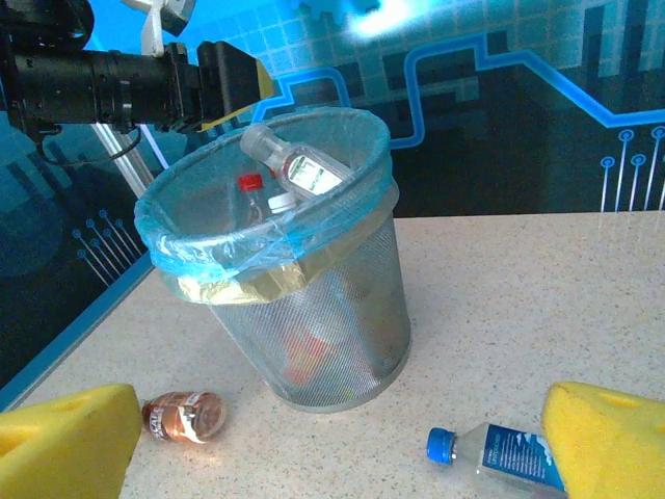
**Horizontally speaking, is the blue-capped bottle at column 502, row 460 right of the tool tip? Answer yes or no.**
yes

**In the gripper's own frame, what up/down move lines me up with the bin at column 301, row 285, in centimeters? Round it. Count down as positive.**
10

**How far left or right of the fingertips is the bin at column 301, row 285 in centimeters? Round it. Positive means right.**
-3

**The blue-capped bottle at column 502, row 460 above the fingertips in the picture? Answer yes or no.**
no

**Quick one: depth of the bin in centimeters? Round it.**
33

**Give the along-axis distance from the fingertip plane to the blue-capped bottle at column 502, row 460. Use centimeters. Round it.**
16

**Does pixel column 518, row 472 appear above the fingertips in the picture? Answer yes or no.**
no

